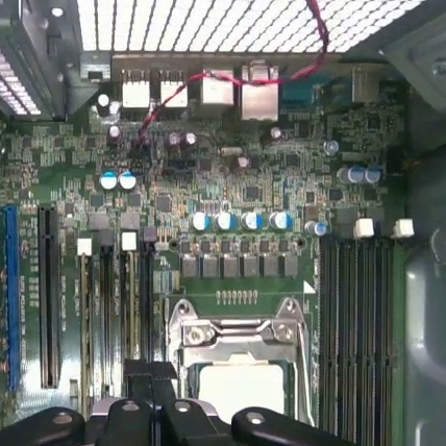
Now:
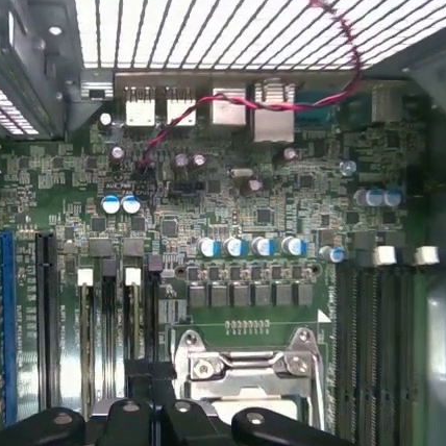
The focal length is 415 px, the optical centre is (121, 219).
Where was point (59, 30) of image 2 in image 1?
[61, 12]
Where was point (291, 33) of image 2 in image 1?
[271, 15]
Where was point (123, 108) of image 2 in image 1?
[120, 90]
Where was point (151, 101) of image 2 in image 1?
[146, 83]
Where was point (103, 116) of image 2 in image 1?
[101, 97]
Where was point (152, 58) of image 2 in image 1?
[146, 41]
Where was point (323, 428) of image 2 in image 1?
[308, 394]
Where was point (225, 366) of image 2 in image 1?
[216, 333]
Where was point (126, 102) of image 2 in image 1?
[123, 84]
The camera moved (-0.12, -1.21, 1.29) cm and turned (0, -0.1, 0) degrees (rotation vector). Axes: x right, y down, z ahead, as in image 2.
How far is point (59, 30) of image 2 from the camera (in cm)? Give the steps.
In image 1: (61, 12)
Lens distortion: small
With the camera's turn undone = (61, 12) rotated by (0, 0.1, 0) degrees = (62, 12)
Parallax in y = 12 − 30 = -18 px
Pixels from centre = 12 − 219 = -207 px
Depth = (focal length × move down − pixels from centre × move ahead) / parallax = (415 × (-1.21) − (-207) × 1.29) / (-18) = (-502.15 − (-267.03)) / (-18) = -235.12 / (-18) = 13.1 cm
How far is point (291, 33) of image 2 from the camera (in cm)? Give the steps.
In image 1: (271, 15)
Lens distortion: small
With the camera's turn undone = (271, 15) rotated by (0, 0.1, 0) degrees = (272, 15)
Parallax in x = 272 − 291 = -19 px
Pixels from centre = 272 − 121 = 151 px
Depth = (focal length × move right − pixels from centre × move ahead) / parallax = (415 × (-0.12) − 151 × 1.29) / (-19) = (-49.8 − 194.79) / (-19) = -244.59 / (-19) = 12.9 cm
